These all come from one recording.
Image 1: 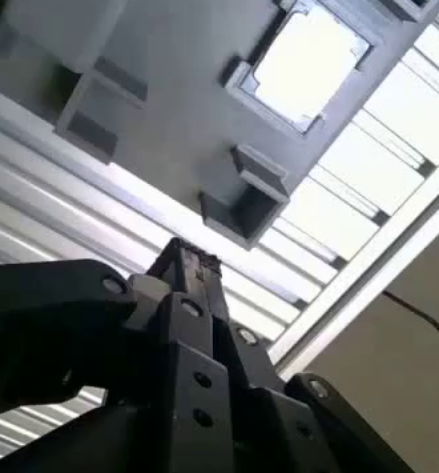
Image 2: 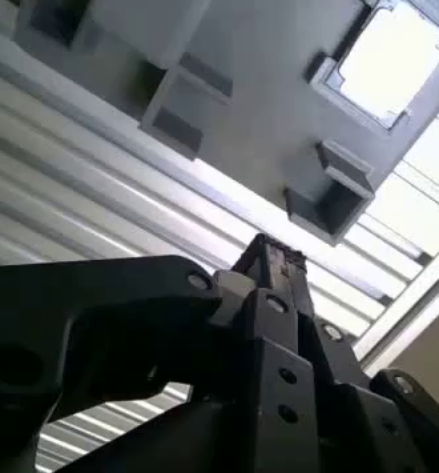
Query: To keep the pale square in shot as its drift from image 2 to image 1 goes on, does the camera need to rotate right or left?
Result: left
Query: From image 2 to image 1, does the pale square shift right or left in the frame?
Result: left
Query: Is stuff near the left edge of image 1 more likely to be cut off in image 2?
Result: no
